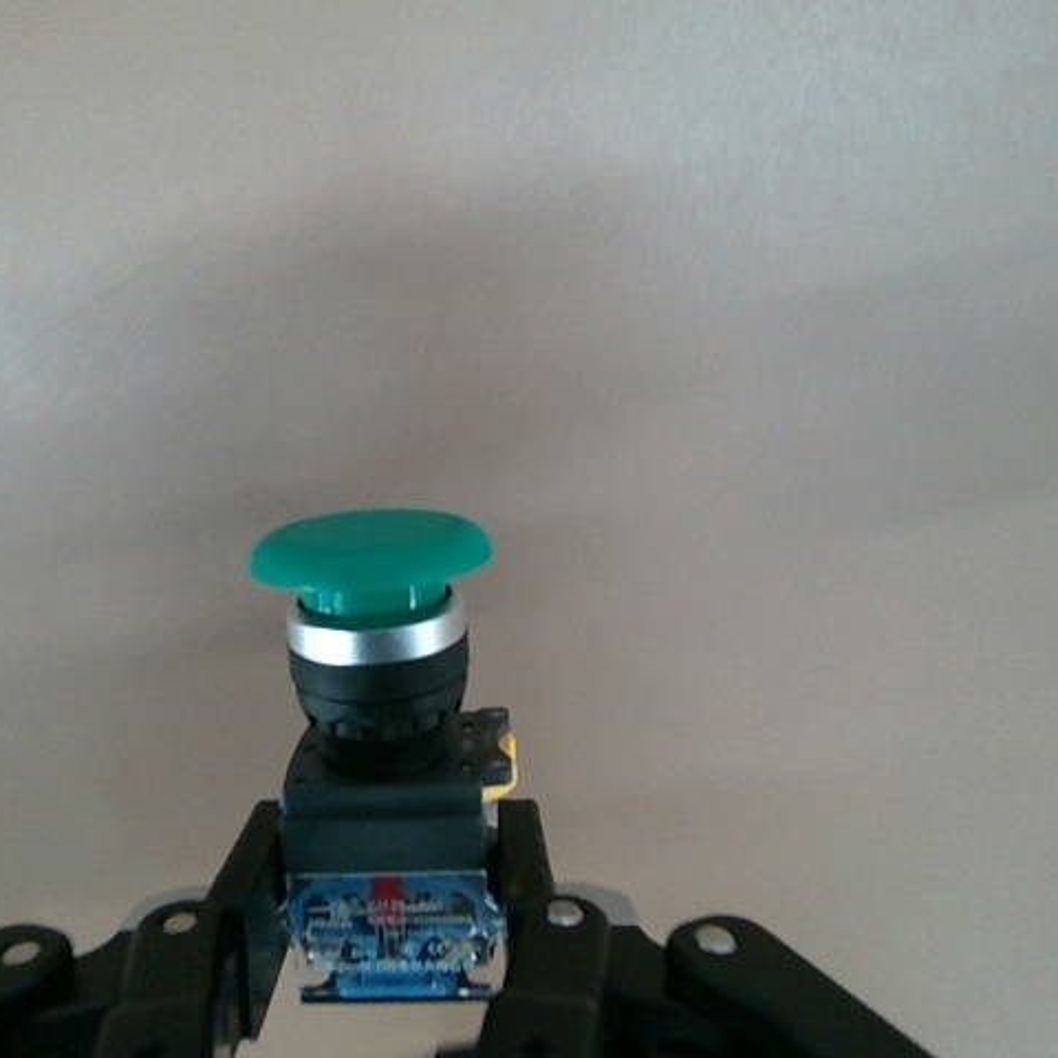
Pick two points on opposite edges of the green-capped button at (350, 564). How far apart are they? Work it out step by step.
Actual size ~ 3.9 cm
Endpoints: (250, 564), (481, 564)
Size in the image = 481 - 250 = 231 px
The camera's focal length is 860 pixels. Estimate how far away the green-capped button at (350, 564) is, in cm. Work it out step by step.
Depth = focal length * actual size / size in the image = 860 * 3.9 / 231 = 14.5 cm
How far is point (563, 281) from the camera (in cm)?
27.1
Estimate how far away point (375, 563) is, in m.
0.14
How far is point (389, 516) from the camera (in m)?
0.16
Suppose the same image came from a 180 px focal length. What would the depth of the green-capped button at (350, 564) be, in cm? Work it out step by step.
Depth = focal length * actual size / size in the image = 180 * 3.9 / 231 = 3.0 cm
